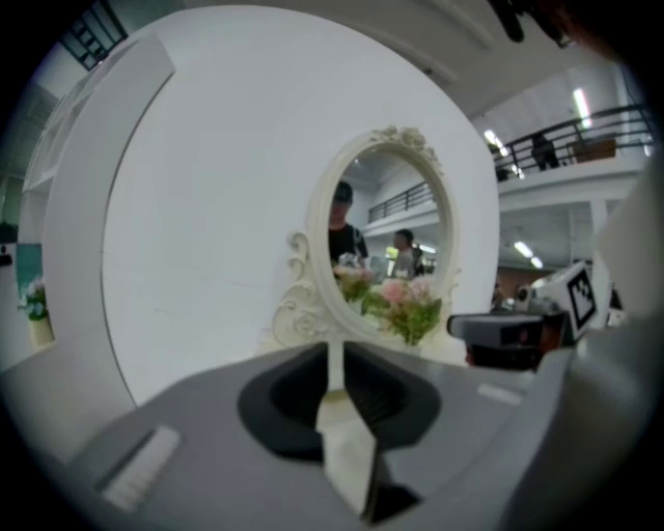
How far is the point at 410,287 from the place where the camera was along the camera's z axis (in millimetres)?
241

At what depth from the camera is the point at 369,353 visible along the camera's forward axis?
8.4 cm

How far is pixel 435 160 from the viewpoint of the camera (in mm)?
429

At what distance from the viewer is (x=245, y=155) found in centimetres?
34.2

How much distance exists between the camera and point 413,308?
0.248m

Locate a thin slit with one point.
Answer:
(334,358)

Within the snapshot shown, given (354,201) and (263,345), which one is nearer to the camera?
(263,345)

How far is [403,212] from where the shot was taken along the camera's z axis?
1.581 feet

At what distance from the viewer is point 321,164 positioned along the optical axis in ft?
1.271

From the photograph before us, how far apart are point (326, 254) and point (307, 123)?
15.77 inches

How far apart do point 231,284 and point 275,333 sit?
0.170 m

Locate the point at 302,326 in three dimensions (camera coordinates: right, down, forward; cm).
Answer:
(-7.5, 14.8, 36.5)

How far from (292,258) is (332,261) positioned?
0.362 ft

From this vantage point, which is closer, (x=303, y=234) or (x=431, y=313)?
(x=431, y=313)

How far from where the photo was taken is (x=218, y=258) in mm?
353

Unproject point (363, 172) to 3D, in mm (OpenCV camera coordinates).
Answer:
(91, -279, 423)

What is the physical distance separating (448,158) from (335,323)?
762mm

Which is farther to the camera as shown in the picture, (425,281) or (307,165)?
(307,165)
